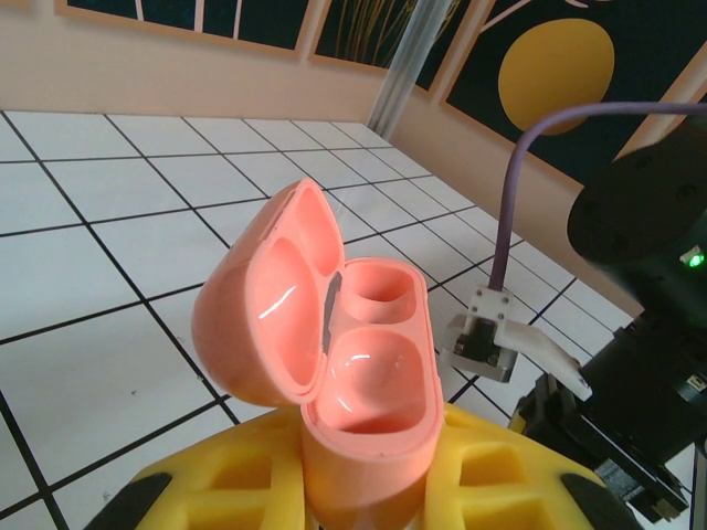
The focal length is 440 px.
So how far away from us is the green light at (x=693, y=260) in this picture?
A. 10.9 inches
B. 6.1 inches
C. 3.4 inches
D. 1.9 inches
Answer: B
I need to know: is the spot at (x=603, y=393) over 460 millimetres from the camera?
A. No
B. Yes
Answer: A
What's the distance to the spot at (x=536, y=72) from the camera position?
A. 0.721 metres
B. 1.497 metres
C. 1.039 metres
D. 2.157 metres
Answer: A
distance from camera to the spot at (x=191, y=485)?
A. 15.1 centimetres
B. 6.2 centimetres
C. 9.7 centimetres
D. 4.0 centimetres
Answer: B
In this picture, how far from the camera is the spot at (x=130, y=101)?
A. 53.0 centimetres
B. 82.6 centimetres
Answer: A
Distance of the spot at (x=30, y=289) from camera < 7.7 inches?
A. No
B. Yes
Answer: A
